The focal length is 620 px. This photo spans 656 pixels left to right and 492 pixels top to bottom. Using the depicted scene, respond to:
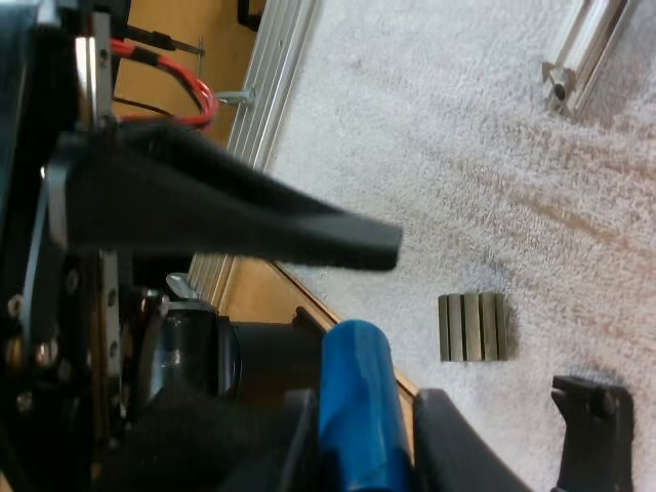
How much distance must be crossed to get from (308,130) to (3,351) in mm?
471

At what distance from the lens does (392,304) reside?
1.553 feet

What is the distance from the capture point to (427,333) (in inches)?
17.34

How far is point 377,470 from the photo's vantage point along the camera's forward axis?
0.325 ft

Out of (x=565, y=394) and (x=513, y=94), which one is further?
(x=513, y=94)

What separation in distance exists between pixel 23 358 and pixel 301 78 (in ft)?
1.654

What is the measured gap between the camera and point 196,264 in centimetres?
73.3

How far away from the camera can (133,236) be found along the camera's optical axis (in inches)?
5.55

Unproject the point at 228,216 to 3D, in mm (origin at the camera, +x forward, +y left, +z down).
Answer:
(144, 25, -9)

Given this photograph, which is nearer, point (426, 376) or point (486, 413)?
point (486, 413)

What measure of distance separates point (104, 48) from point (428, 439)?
117 mm

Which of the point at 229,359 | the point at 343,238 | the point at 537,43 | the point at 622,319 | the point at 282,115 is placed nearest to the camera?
the point at 343,238

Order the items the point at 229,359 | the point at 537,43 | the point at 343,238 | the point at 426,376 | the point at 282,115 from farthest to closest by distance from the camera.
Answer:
the point at 282,115 → the point at 229,359 → the point at 426,376 → the point at 537,43 → the point at 343,238

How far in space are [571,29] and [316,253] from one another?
0.905ft

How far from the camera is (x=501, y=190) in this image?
402mm

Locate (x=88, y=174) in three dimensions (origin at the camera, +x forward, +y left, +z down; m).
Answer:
(0.135, 0.053, -0.018)

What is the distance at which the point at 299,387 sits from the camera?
1.688 feet

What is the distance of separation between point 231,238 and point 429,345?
314mm

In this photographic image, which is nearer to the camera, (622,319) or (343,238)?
(343,238)

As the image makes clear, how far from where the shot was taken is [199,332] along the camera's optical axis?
46.8cm

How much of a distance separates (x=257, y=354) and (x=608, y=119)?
0.299 meters

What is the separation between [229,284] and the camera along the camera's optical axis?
0.687 metres

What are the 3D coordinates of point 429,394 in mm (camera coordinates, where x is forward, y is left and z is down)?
(102, -15, 22)
